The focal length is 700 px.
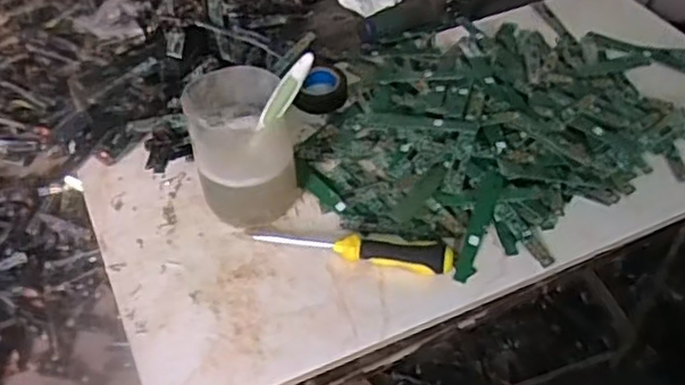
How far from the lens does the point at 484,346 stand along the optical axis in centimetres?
94.5

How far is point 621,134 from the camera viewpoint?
57.3cm

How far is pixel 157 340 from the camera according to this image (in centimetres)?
46.1

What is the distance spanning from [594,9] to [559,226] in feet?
1.010

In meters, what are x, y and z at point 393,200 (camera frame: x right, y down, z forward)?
(0.039, 0.006, 0.545)

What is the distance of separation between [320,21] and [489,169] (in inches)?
11.47

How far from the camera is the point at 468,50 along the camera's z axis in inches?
24.58

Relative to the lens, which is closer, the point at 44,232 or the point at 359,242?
the point at 359,242

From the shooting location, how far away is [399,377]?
0.917 metres

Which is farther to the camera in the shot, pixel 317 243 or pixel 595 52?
pixel 595 52

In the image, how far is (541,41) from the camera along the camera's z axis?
671 millimetres

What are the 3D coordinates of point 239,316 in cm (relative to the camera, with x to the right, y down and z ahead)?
(-7.1, 8.5, 48.3)

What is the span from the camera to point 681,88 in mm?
643

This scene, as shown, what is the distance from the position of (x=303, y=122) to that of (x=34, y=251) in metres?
0.580

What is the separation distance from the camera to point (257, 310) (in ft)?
1.600

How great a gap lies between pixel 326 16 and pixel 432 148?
26.2 cm

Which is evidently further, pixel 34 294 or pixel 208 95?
pixel 34 294

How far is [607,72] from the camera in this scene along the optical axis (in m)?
0.646

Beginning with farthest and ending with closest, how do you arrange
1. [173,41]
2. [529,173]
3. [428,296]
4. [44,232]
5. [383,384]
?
1. [44,232]
2. [383,384]
3. [173,41]
4. [529,173]
5. [428,296]

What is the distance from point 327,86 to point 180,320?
0.874ft

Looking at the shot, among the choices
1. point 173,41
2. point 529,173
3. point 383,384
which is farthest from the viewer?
point 383,384

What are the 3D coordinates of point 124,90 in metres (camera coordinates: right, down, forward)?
(-0.197, -0.092, 0.624)

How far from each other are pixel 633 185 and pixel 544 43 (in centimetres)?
17.6
